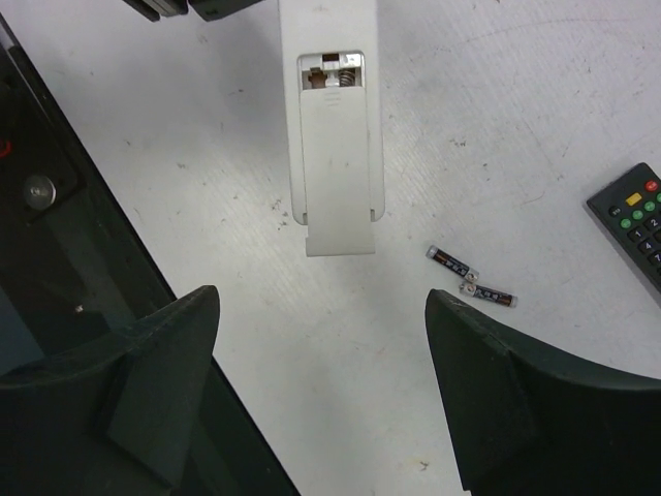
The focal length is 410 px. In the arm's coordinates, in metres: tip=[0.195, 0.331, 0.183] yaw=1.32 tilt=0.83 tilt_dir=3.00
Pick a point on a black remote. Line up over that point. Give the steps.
Black remote: at (635, 222)
Spot straight below the gripper: (349, 260)
Gap right in the image: about 0.207 m
Gap up in the image: about 0.031 m
Image right, in the arm's axes = (cos(yaw), sin(yaw)) = (cos(1.32), sin(1.32)) = (0.248, 0.969)
Image up, in the arm's axes = (-sin(yaw), cos(yaw)) = (-0.969, 0.248)
Move = gap right * image right + gap up * image up = 0.207 * (0.248, 0.969) + 0.031 * (-0.969, 0.248) = (0.021, 0.208) m
Target = tip + move = (0.195, 0.331) + (0.021, 0.208) = (0.216, 0.539) m
Length of the move = sqrt(0.021^2 + 0.208^2) = 0.209 m
Lined up already (within 0.02 m)? 0.209 >= 0.02, so no
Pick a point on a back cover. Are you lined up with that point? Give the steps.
Back cover: at (341, 222)
Spot straight below the gripper: (349, 260)
Gap right in the image: about 0.007 m
Gap up in the image: about 0.028 m
Image right, in the arm's axes = (cos(yaw), sin(yaw)) = (cos(1.32), sin(1.32)) = (0.248, 0.969)
Image up, in the arm's axes = (-sin(yaw), cos(yaw)) = (-0.969, 0.248)
Move = gap right * image right + gap up * image up = 0.007 * (0.248, 0.969) + 0.028 * (-0.969, 0.248) = (-0.025, 0.014) m
Target = tip + move = (0.195, 0.331) + (-0.025, 0.014) = (0.170, 0.345) m
Length of the move = sqrt((-0.025)^2 + 0.014^2) = 0.029 m
Lined up (within 0.02 m)? 0.029 >= 0.02, so no
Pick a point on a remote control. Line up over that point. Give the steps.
Remote control: at (327, 125)
Spot straight below the gripper: (349, 260)
Gap right in the image: about 0.003 m
Gap up in the image: about 0.063 m
Image right, in the arm's axes = (cos(yaw), sin(yaw)) = (cos(1.32), sin(1.32)) = (0.248, 0.969)
Image up, in the arm's axes = (-sin(yaw), cos(yaw)) = (-0.969, 0.248)
Move = gap right * image right + gap up * image up = 0.003 * (0.248, 0.969) + 0.063 * (-0.969, 0.248) = (-0.060, 0.019) m
Target = tip + move = (0.195, 0.331) + (-0.060, 0.019) = (0.135, 0.350) m
Length of the move = sqrt((-0.060)^2 + 0.019^2) = 0.063 m
Lined up already (within 0.02 m)? 0.063 >= 0.02, so no
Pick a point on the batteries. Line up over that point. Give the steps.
Batteries: at (452, 262)
Spot straight below the gripper: (349, 260)
Gap right in the image: about 0.081 m
Gap up in the image: about 0.000 m
Image right, in the arm's axes = (cos(yaw), sin(yaw)) = (cos(1.32), sin(1.32)) = (0.248, 0.969)
Image up, in the arm's axes = (-sin(yaw), cos(yaw)) = (-0.969, 0.248)
Move = gap right * image right + gap up * image up = 0.081 * (0.248, 0.969) + 0.000 * (-0.969, 0.248) = (0.020, 0.078) m
Target = tip + move = (0.195, 0.331) + (0.020, 0.078) = (0.215, 0.409) m
Length of the move = sqrt(0.020^2 + 0.078^2) = 0.081 m
Lined up already (within 0.02 m)? 0.081 >= 0.02, so no
